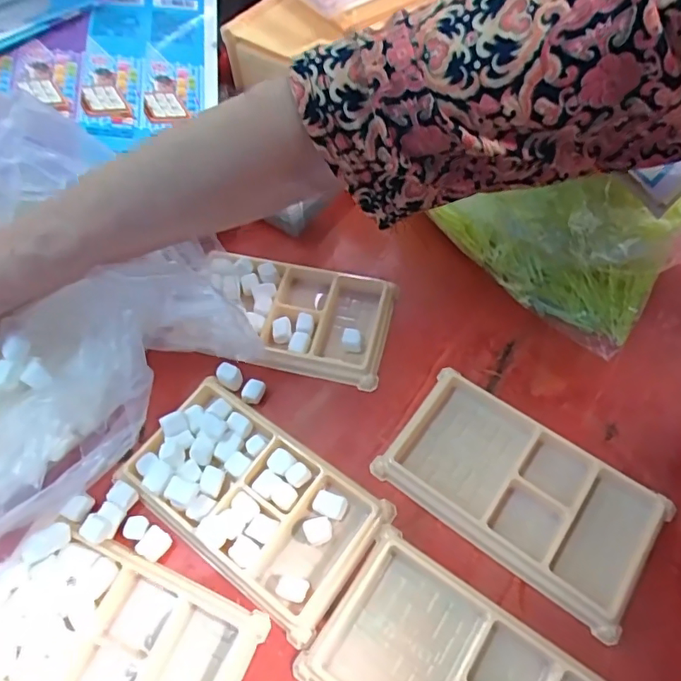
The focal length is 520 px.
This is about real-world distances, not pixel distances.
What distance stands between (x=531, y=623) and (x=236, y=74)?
16.67 inches

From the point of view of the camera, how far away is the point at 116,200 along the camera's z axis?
24.7cm

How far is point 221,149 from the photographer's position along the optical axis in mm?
235

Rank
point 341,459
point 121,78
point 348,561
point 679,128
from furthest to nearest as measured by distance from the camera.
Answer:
point 121,78 > point 341,459 > point 348,561 > point 679,128

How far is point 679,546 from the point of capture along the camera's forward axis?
10.37 inches

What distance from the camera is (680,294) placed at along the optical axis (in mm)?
339

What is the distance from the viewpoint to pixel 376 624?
251mm

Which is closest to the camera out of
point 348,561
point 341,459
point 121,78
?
point 348,561

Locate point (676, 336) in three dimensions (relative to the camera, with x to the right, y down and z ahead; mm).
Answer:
(212, -3, 328)

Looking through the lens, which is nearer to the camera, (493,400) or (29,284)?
(29,284)

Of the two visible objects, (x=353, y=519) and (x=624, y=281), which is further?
(x=624, y=281)

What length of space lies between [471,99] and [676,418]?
0.218 metres

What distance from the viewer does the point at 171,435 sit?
28.9 centimetres

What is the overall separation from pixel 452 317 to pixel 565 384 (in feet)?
0.263

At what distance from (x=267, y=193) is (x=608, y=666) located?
27.4 centimetres

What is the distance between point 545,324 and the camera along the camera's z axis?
0.336m

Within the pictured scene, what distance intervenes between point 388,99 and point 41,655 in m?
0.295

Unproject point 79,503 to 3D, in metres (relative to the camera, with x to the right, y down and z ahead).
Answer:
(-0.139, 0.087, 0.276)

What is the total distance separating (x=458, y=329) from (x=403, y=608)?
16.8 centimetres

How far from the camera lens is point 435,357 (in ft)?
1.079

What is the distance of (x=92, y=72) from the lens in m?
0.370

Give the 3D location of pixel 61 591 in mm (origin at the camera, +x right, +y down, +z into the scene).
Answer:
(-137, 123, 255)

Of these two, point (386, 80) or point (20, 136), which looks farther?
point (20, 136)
